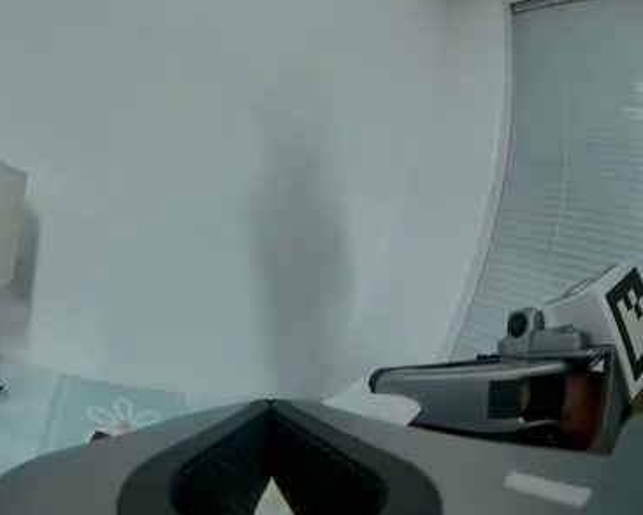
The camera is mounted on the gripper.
Q1. How far apart, point to point, are the spot at (180, 64) and the spot at (452, 246) (m)?
A1. Around 0.794 m.

Q2. How far apart, point to point, are the spot at (419, 352) and the spot at (382, 125) (m)?
A2. Around 0.672 m.

Q3. How far apart, point to point, are the spot at (440, 317) and the spot at (44, 326) (m)?
A3. Around 0.923 m.

Q4. Need depth of the spot at (180, 64) from the camera. Use m.
A4. Looks like 0.432 m.

Q5. What is the distance between the camera and the spot at (36, 329) (m)?
A5. I'd say 0.325 m.

Q6. does the spot at (44, 326) sit closer to the lens than the spot at (440, 317) does
A6. yes

